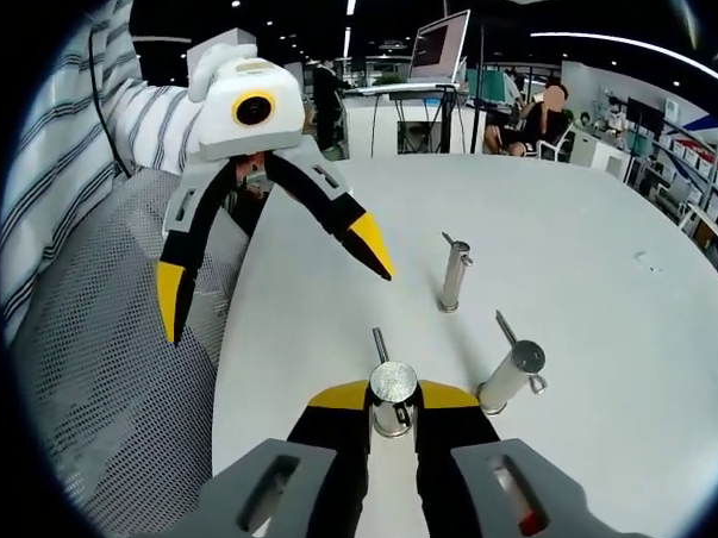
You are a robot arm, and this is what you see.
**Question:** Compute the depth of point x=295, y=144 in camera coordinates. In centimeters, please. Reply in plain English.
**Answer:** Close to 17.5 centimeters.

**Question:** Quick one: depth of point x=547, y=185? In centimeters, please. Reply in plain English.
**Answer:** Maybe 40.8 centimeters.

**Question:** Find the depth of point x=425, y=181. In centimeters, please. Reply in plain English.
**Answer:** The depth is 40.9 centimeters.

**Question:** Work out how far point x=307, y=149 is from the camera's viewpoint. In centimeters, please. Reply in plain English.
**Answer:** I'd estimate 18.3 centimeters.

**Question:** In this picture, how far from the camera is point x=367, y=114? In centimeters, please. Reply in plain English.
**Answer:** Somewhere near 172.1 centimeters.

